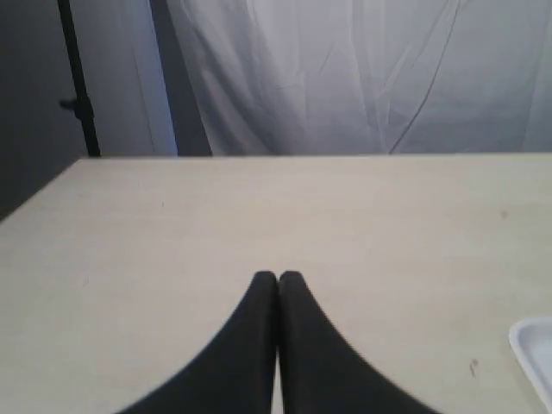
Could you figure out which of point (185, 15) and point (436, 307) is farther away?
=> Point (185, 15)
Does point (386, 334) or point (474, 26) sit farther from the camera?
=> Point (474, 26)
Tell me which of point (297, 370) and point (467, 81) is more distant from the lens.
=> Point (467, 81)
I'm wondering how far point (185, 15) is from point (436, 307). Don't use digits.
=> Sixty-three centimetres
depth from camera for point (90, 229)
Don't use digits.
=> Fifty-three centimetres
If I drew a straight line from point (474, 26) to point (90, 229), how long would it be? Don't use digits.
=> Sixty-five centimetres
